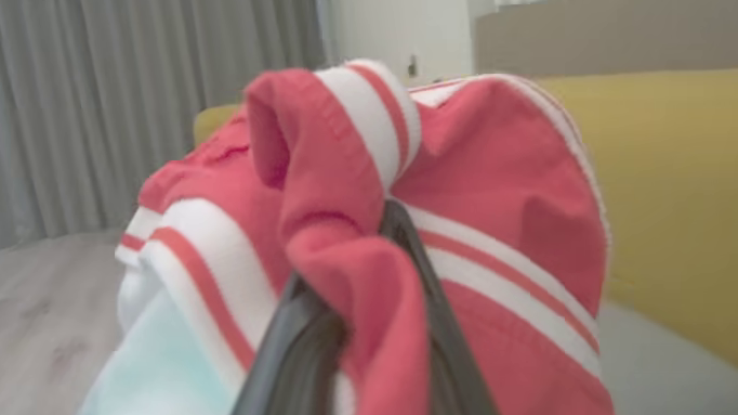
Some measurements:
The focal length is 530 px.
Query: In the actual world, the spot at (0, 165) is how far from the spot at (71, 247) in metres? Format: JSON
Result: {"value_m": 0.72}
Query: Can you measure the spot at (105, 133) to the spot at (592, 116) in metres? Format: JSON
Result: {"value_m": 3.03}
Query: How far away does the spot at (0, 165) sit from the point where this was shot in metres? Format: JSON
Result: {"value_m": 3.02}
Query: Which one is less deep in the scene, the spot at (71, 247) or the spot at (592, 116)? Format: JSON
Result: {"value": "spot at (592, 116)"}
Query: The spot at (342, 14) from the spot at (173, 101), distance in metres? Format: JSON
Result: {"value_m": 1.20}
